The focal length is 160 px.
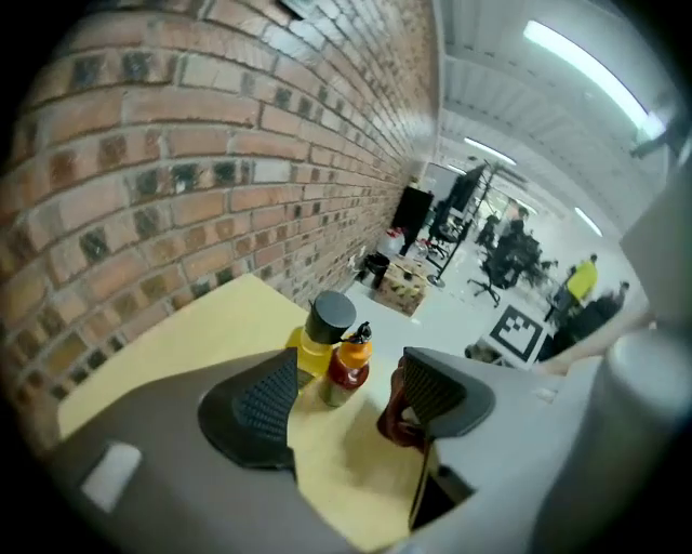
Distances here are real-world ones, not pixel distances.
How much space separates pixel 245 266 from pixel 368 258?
4.455ft

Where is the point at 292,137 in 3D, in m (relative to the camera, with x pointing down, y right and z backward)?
(-0.351, -0.146, -0.342)

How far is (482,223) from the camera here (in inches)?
123.61

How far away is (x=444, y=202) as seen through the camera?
2.430 metres

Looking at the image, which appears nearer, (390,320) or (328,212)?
(328,212)

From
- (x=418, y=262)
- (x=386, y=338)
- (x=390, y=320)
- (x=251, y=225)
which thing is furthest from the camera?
(x=418, y=262)

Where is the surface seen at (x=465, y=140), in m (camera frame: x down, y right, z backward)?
(-3.110, 2.741, -2.697)

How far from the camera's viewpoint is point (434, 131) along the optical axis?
2.186 m

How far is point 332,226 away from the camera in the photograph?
0.784m

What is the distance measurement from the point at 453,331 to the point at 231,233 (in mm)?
1897

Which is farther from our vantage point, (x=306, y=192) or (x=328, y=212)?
(x=328, y=212)

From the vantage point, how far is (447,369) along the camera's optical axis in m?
0.064

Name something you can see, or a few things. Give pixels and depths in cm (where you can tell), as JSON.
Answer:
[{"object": "orange cap", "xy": [354, 351], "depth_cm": 15.4}, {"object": "black cap", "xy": [318, 335]}]

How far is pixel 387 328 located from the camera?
1339mm

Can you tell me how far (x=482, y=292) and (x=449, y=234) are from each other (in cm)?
117.5

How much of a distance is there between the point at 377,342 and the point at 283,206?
114.3 cm

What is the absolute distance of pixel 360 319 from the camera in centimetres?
135.4

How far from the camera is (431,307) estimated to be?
5.566 ft
